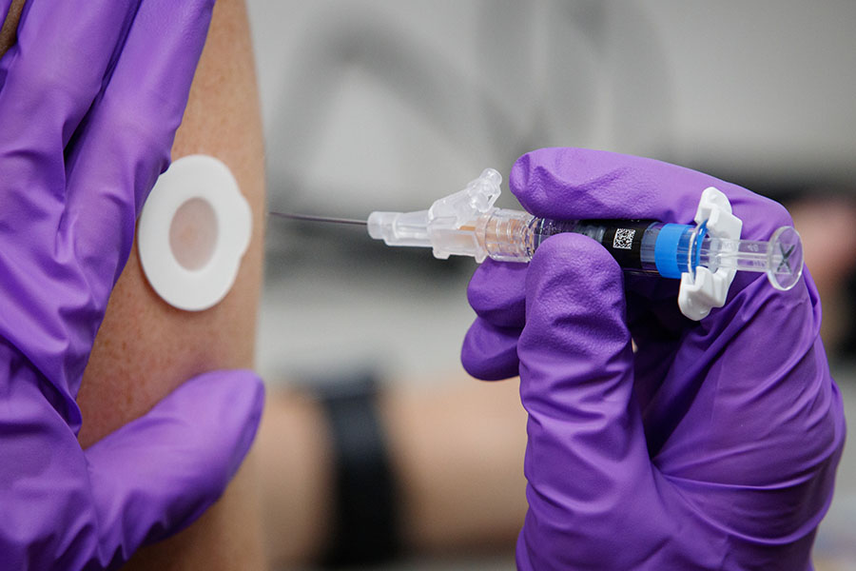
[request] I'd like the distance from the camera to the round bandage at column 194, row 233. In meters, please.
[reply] 0.263
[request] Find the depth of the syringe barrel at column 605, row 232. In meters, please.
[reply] 0.223
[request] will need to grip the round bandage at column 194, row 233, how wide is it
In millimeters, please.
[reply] 44
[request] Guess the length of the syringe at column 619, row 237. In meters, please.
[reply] 0.116
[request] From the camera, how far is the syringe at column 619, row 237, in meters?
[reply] 0.220
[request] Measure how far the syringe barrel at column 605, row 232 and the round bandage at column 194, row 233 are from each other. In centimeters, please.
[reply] 11.5
